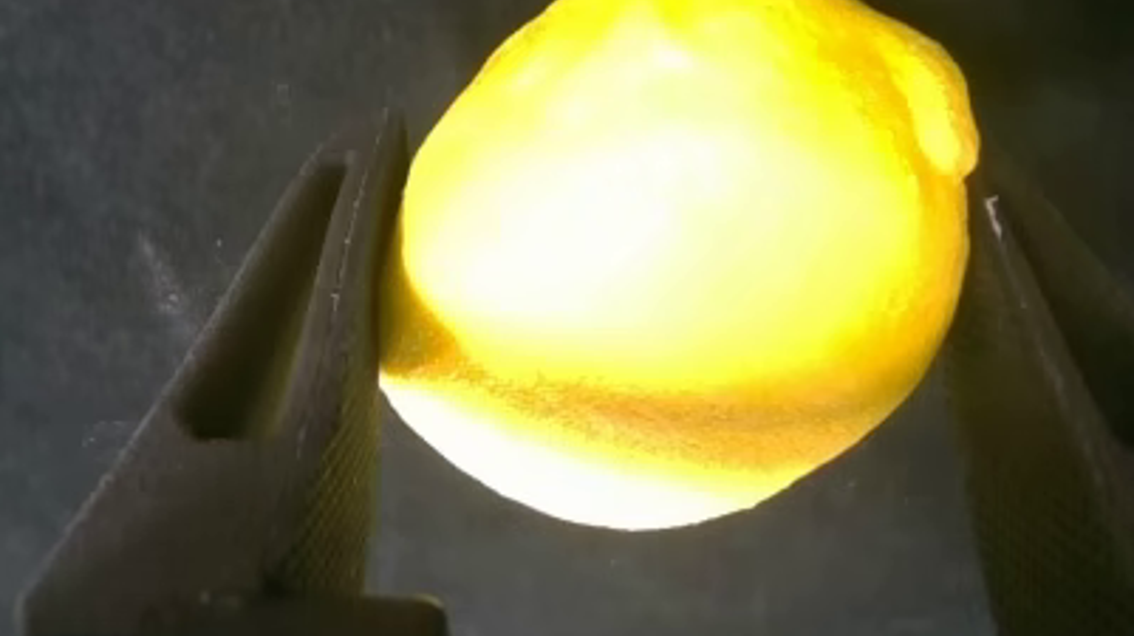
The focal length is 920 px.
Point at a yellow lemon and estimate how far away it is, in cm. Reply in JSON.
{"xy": [677, 261], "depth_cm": 9.4}
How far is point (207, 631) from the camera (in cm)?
6.7
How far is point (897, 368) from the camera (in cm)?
10.1
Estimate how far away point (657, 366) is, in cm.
9.7
